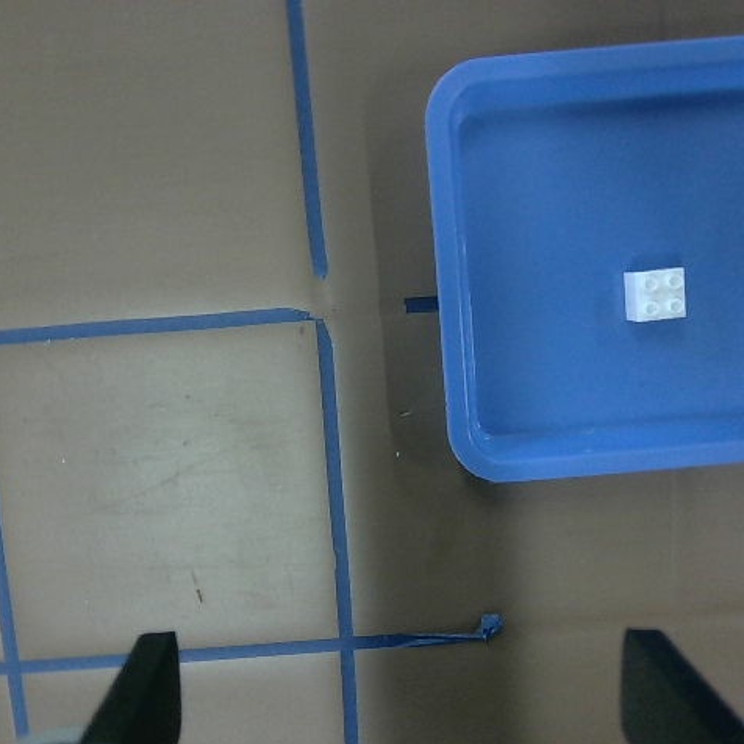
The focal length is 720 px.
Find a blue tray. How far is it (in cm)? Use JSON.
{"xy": [588, 164], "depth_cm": 47.9}
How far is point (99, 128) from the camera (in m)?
0.473
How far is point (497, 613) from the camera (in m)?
0.523
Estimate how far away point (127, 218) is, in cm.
48.1
